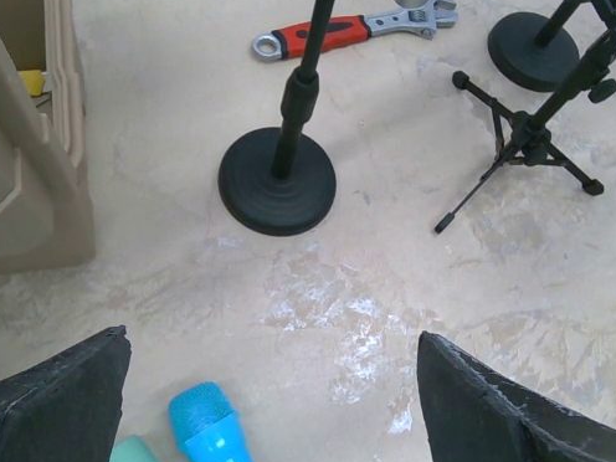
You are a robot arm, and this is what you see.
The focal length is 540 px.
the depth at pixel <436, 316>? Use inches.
Approx. 18.8 inches
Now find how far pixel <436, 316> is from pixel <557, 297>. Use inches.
Approx. 5.0 inches
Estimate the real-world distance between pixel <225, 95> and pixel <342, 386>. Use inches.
Approx. 11.9 inches
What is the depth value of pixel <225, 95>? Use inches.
Approx. 21.1 inches
